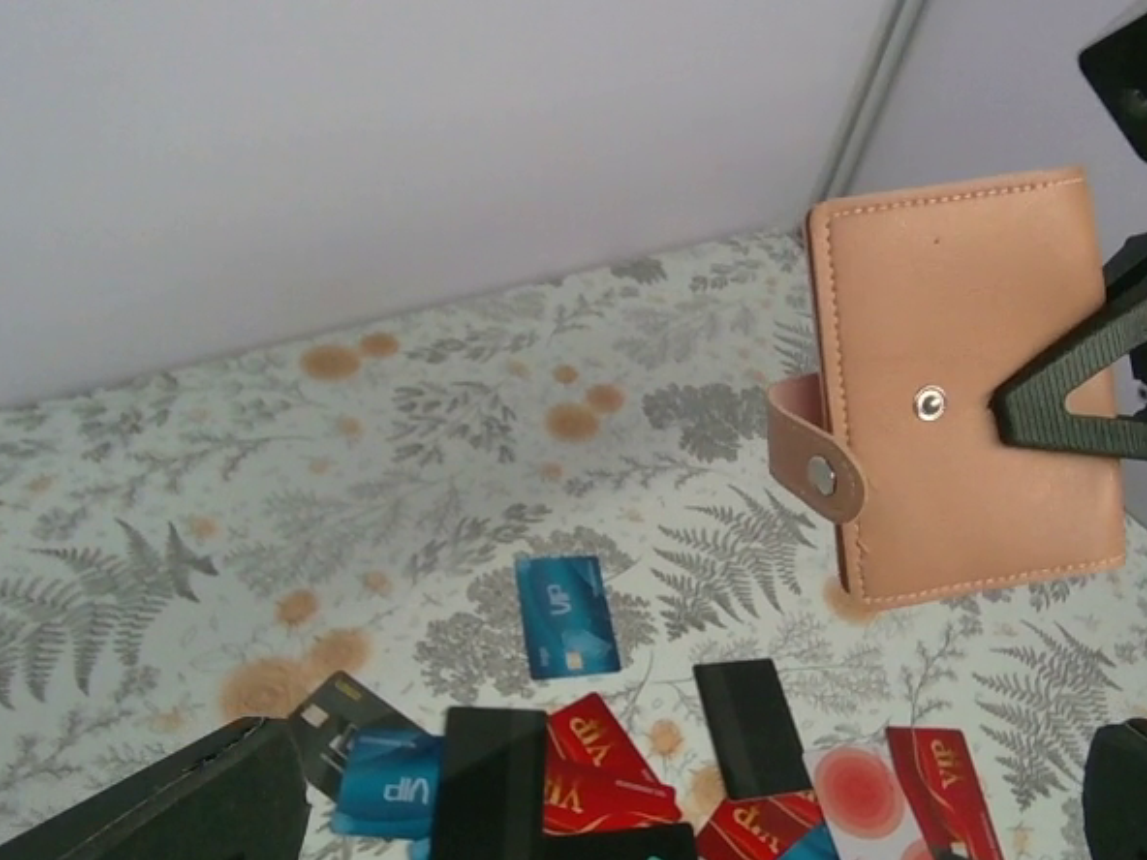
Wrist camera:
Q1. narrower than 0.8 inches, the blue VIP card near (394, 764)? Answer in JSON.
A1. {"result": false}

Q2. How far does the tan card holder near (958, 276) sit from the blue VIP card near (394, 764) in inches? Answer in JSON.
A2. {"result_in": 14.4}

Q3. Find the distance between the tan card holder and the camera. Give it in inches. Answer in JSON.
A3. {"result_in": 8.0}

